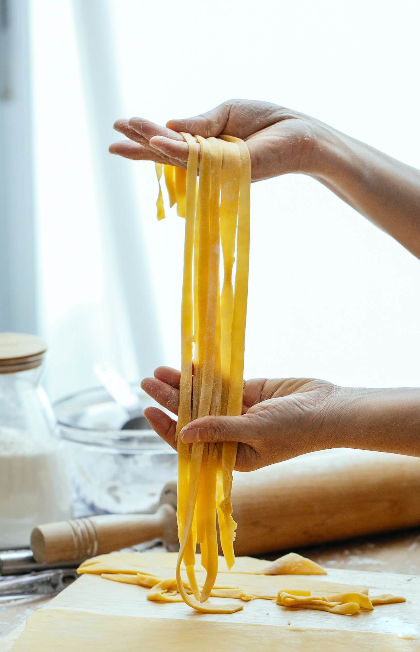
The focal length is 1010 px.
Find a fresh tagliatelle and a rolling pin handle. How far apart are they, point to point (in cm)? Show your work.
Fresh tagliatelle: pixel (211, 345), depth ≈ 75.6 cm
Rolling pin handle: pixel (101, 534), depth ≈ 87.4 cm
Offset in the image plane ≈ 19.0 cm
Depth offset = 87.4 - 75.6 = 11.8 cm
Total distance = √(offset in the image plane² + depth offset²) = √(19.0² + 11.8²) = 22.4 cm
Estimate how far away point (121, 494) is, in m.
0.965
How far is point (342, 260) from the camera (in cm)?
119.6
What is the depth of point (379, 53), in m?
1.106
